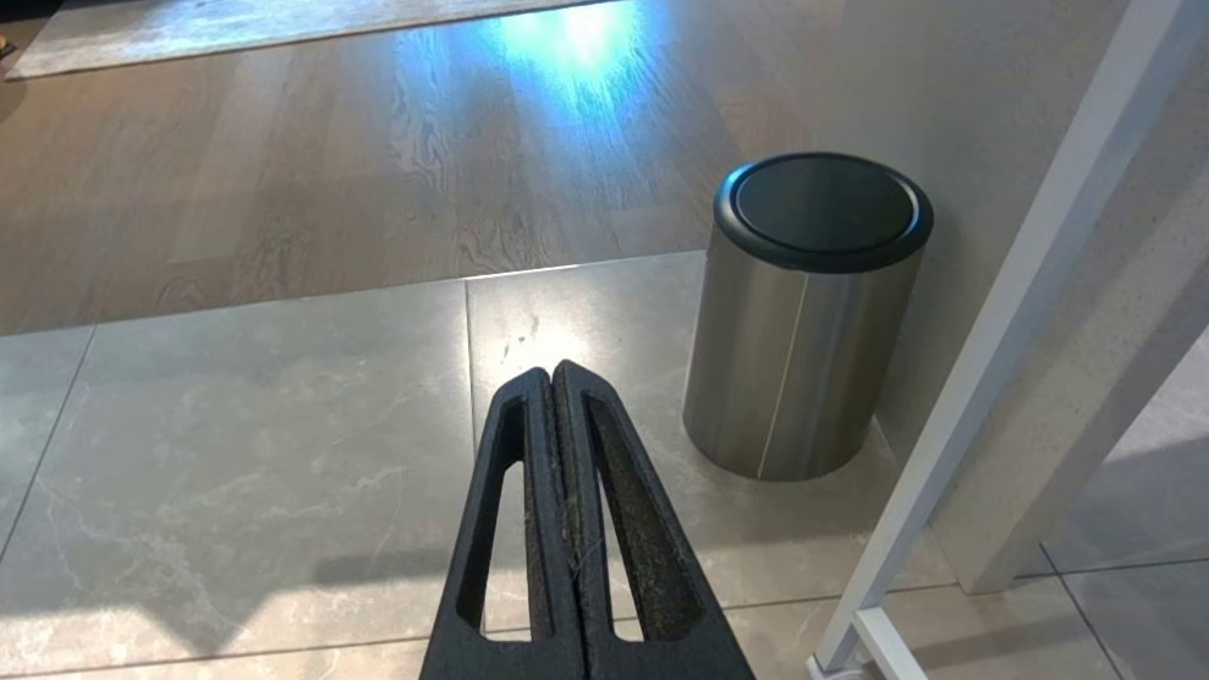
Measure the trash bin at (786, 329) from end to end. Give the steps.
Actual span ≈ 35.4 cm
Edges: (741, 474), (842, 154)
Span in pixels = sqrt((842 - 741)^2 + (474 - 154)^2) = 336 px
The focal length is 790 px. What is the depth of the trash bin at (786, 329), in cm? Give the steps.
Distance = focal length * actual span / span in pixels = 790 * 35.4 / 336 = 83.2 cm
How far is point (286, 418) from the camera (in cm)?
103.9
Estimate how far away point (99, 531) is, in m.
0.952
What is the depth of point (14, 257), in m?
1.360
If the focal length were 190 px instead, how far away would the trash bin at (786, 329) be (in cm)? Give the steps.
Distance = focal length * actual span / span in pixels = 190 * 35.4 / 336 = 20.0 cm
